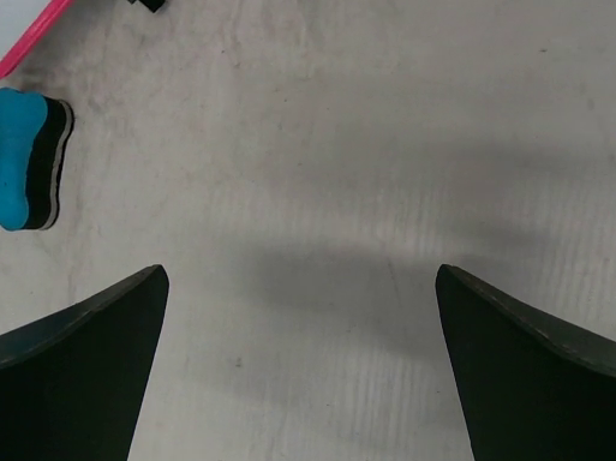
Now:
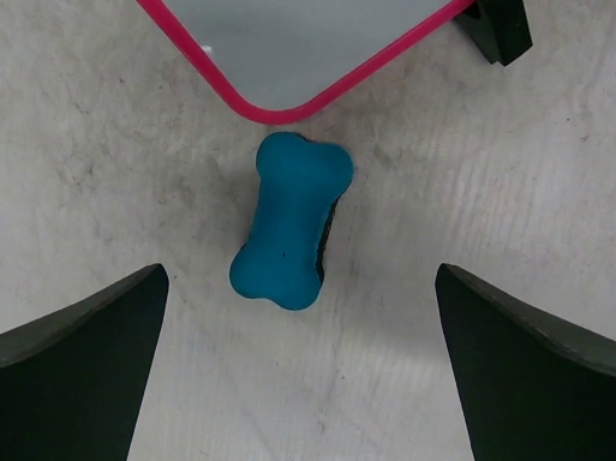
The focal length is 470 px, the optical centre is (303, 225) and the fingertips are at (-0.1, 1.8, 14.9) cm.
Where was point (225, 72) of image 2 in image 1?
out of view
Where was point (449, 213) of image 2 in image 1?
[143, 146]
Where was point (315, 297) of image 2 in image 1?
[38, 222]
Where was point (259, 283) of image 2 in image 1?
out of view
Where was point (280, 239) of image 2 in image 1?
[1, 171]
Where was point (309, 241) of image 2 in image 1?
[19, 171]
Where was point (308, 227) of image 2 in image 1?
[18, 159]
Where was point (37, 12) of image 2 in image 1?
out of view
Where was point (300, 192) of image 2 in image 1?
[11, 132]
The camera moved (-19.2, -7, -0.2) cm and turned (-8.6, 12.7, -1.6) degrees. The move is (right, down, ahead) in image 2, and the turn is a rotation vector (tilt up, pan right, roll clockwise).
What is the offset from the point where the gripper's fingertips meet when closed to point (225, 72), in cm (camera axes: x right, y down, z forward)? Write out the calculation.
In image 1: out of view, so can't triangulate
Estimated depth ≈ 15.9 cm
Right of the camera = (x - centre x) · depth / focal length = (225 - 303) · 15.9 / 470 = -2.6 cm
Down from the camera = (y - centre y) · depth / focal length = (72 - 225) · 15.9 / 470 = -5.2 cm
Offset = (right, down, depth) - fingertips = (-2.6, -5.2, 15.9) - (-0.1, 1.8, 14.9) = (-2.5, -7.0, 1.0) cm
Between the fingers? no
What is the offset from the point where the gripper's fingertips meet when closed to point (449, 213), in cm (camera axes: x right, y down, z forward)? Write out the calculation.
In image 1: (143, 146)
Lens distortion: small
With the camera's turn undone = (143, 146) rotated by (8.6, -12.7, 1.6) degrees = (9, 50)
Parallax in x = 9 - 449 = -440 px
Pixels from centre = 9 - 303 = -294 px
Depth = (focal length · move right - pixels from centre · move ahead) / parallax = (470 · (-19.2) - (-294) · (-0.2)) / (-440) = (-9024 - 58.8) / (-440) = -9082.8 / (-440) = 20.6 cm
Right of the camera = (x - centre x) · depth / focal length = (449 - 303) · 20.6 / 470 = 6.4 cm
Down from the camera = (y - centre y) · depth / focal length = (213 - 225) · 20.6 / 470 = -0.5 cm
Offset = (right, down, depth) - fingertips = (6.4, -0.5, 20.6) - (-0.1, 1.8, 14.9) = (6.5, -2.3, 5.7) cm
Between the fingers? no
